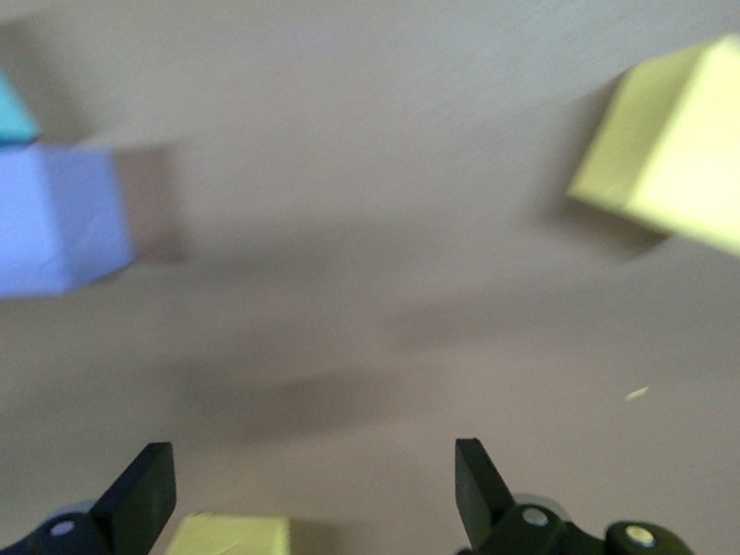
1. What translation, sideways and vertical only, points the jaws at the yellow block at pixel (x=210, y=540)?
left: 2.8 in, down: 4.5 in
2. Tell the distance of the fingers tips to the light blue block at pixel (x=40, y=227).
around 5.8 in
3. How far ahead, along the approach direction, is the yellow block at pixel (x=210, y=540) from the gripper fingers?
around 4.2 in
